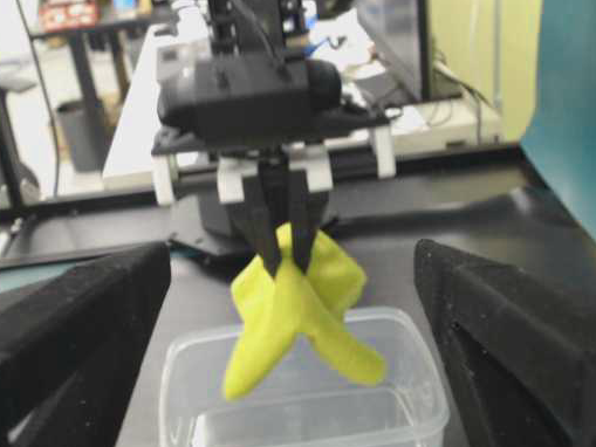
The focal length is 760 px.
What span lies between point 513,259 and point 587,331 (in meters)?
0.632

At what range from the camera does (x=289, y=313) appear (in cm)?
40.0

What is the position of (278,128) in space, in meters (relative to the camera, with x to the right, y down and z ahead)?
(-0.012, -0.056, 0.446)

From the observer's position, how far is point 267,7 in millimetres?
453

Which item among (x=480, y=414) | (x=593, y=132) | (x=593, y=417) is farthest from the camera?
(x=593, y=132)

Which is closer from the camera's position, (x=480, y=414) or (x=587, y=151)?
(x=480, y=414)

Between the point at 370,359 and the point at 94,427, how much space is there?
29.6 cm

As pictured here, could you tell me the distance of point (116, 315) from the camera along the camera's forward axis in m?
0.125

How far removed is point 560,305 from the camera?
0.341 feet

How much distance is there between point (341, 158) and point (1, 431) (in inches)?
33.62

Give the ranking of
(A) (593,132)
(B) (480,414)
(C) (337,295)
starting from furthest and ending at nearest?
(A) (593,132), (C) (337,295), (B) (480,414)

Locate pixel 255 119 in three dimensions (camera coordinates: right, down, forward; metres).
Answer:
(-0.024, -0.060, 0.441)

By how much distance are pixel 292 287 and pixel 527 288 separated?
0.301 meters

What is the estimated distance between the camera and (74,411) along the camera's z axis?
0.401 ft

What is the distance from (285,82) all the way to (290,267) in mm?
105

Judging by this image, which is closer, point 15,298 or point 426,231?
point 15,298

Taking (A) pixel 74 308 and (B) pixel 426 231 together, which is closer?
(A) pixel 74 308

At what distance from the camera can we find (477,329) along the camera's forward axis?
0.390 ft

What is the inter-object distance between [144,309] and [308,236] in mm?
291

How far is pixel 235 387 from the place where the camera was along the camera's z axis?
394 millimetres

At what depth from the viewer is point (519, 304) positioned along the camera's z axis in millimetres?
105

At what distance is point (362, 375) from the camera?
0.403m

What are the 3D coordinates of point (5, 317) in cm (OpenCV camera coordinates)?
(-3.9, 1.3, 10.0)
